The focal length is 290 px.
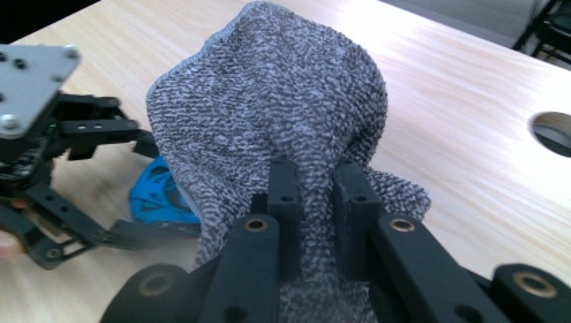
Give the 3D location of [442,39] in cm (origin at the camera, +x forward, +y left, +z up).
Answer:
(32.1, -17.4, 13.4)

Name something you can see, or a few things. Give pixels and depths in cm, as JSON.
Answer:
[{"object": "grey knitted cloth", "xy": [270, 115], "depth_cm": 10.1}]

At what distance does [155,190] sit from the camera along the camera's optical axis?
0.215m

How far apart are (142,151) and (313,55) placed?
0.575ft

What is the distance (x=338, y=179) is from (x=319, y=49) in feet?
0.177

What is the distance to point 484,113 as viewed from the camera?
26.3 centimetres

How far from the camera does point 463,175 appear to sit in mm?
230

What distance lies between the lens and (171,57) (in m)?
0.332

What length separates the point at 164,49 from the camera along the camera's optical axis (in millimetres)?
341

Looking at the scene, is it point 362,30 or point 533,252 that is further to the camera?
point 362,30

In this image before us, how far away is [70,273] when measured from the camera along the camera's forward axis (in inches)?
8.16

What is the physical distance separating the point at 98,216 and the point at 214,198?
0.623 ft

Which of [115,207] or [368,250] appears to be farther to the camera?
[115,207]

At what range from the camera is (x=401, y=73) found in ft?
0.972

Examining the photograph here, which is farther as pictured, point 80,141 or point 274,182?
point 80,141

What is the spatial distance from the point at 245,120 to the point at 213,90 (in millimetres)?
21

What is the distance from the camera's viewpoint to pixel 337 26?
0.346 metres

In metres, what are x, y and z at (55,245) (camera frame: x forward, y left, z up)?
(0.161, 0.127, -0.047)
